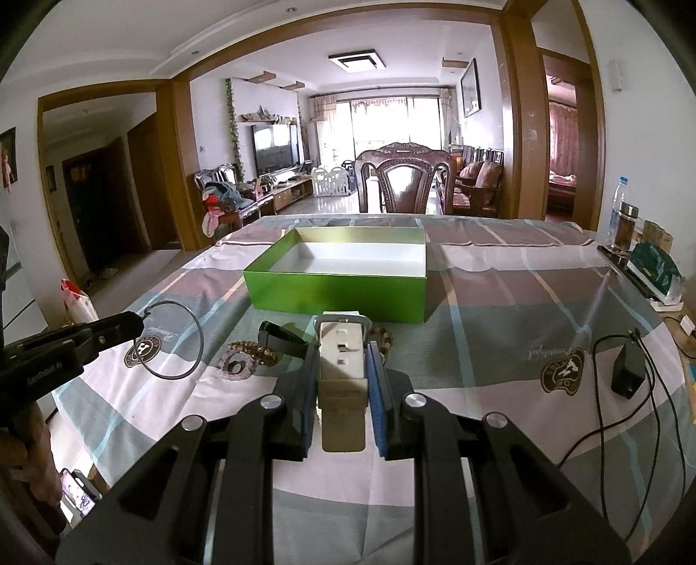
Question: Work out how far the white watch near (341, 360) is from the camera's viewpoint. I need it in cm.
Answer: ~10.8 centimeters.

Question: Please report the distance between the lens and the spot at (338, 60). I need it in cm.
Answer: ~311.6 centimeters.

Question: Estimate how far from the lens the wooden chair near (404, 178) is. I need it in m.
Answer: ~1.064 meters.

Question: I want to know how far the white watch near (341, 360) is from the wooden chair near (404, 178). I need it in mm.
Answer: ~1098 millimeters.

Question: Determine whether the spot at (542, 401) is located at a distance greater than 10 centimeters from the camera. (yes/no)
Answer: Yes.

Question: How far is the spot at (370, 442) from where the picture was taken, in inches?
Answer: ~8.5 inches.

